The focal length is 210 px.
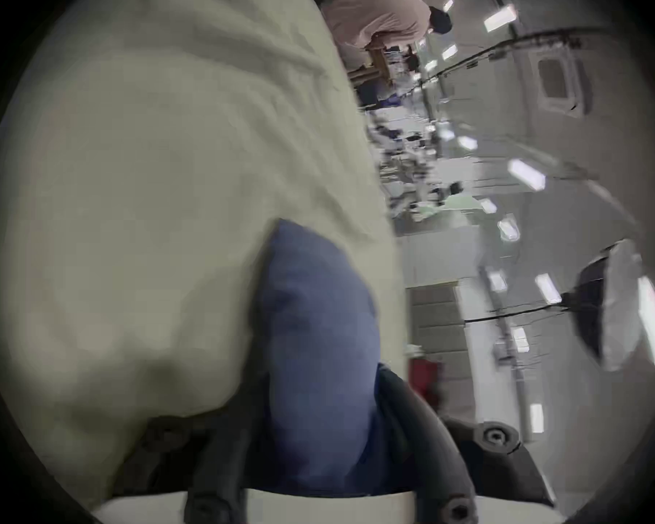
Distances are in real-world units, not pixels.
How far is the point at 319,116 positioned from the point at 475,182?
6485mm

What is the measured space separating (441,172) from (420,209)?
2583mm

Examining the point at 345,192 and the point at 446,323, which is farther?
the point at 446,323

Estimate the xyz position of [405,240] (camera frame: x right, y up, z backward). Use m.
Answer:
(1.268, 0.361, -3.187)

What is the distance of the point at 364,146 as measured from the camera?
51.2cm

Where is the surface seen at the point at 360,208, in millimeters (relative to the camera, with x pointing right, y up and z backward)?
(51, 82, -307)

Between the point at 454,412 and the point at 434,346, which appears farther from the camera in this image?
the point at 434,346

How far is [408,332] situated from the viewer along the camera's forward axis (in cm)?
106.3

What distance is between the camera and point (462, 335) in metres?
0.907

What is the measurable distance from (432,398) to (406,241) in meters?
2.840

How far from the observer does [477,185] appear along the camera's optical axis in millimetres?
4658

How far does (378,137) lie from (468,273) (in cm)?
287.0

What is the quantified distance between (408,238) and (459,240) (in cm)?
86.1

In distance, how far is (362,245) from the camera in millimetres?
283

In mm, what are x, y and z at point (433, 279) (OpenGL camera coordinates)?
(1902, -317, -3393)

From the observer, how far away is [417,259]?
10.812 ft

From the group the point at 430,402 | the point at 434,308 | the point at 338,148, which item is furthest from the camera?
the point at 434,308

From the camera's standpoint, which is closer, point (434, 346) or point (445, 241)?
point (434, 346)

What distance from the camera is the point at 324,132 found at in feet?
0.631

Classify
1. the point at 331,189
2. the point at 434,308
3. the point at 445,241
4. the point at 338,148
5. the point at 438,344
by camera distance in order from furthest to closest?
the point at 445,241 > the point at 434,308 > the point at 438,344 > the point at 338,148 > the point at 331,189

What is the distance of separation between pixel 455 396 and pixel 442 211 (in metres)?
3.561

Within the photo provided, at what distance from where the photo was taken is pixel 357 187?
0.311 m

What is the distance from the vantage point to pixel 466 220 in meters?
2.949
